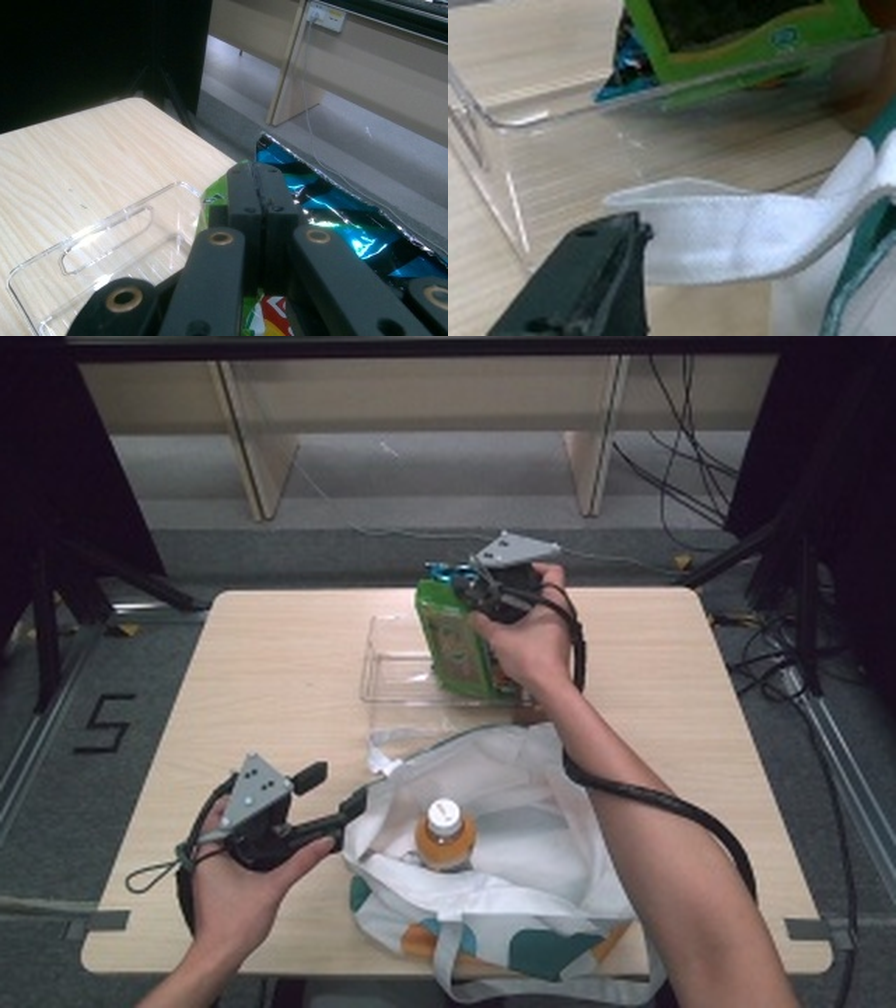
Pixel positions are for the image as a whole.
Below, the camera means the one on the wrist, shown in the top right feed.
**Looking at this photo, what's the depth of the spot at pixel (x=633, y=57) in centimeters?**
38.4 cm

**Is the spot at pixel (x=514, y=259) more in the foreground than the spot at pixel (x=841, y=219)?**
no

**Is the spot at pixel (x=788, y=228) further back in the scene than the spot at pixel (x=608, y=44)?**
no

**Could you check which is nearer to the camera, the spot at pixel (x=779, y=272) or the spot at pixel (x=577, y=32)?**
the spot at pixel (x=779, y=272)

**Checking: how far is the spot at pixel (x=633, y=57) from the spot at pixel (x=608, y=44) in centimeters?**
8.6 cm

**Estimate the true distance between the spot at pixel (x=577, y=32) and the spot at pixel (x=788, y=228). In centimeters, please.**
34.2 cm

**what is distance between the spot at pixel (x=841, y=219) and the spot at pixel (x=514, y=259)
In centimeters, please.**
18.9 cm

